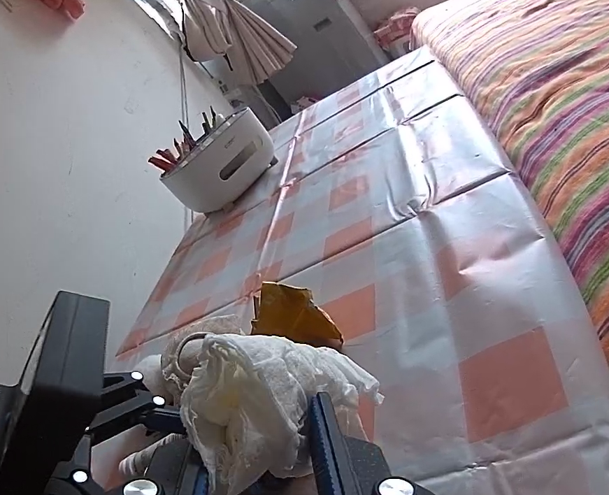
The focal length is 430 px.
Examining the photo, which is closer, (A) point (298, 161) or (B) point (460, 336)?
(B) point (460, 336)

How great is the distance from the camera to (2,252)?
0.667 meters

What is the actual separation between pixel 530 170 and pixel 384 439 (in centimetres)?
28.6

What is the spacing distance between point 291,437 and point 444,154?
405mm

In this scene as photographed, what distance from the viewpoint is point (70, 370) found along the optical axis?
14.0cm

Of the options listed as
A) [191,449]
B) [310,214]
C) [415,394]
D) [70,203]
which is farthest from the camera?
[70,203]

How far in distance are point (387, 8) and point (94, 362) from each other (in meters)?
2.604

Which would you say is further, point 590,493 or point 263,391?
point 590,493

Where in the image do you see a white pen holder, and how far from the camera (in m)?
(219,169), 0.726 m

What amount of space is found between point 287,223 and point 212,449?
465mm

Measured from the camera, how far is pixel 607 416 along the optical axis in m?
0.154

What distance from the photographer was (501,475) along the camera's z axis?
0.167 metres

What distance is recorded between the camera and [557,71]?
0.422 metres

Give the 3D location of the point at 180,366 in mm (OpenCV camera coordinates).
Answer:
(-102, 98, 336)

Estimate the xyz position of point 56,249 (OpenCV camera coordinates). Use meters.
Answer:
(-0.503, -0.009, 0.778)

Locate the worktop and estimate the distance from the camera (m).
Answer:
(408, 281), 0.324 m

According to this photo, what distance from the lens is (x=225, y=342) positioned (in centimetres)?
10.7

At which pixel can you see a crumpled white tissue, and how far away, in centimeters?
(261,407), 10.3 centimeters

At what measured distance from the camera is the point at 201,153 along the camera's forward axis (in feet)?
2.308

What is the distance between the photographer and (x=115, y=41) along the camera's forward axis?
1.213 metres
